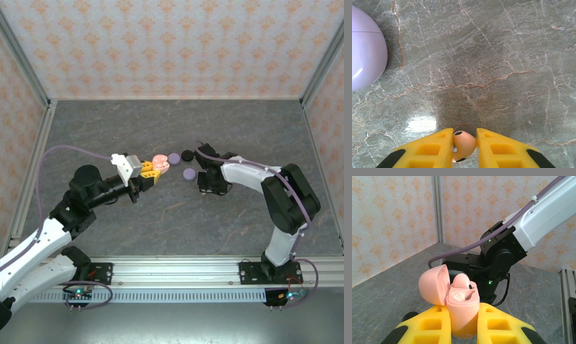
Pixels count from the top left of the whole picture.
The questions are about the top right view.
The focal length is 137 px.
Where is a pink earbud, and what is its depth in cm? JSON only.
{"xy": [465, 144], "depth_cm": 8.5}
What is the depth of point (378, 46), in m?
0.073
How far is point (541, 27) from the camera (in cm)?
7.6
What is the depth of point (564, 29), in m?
0.075
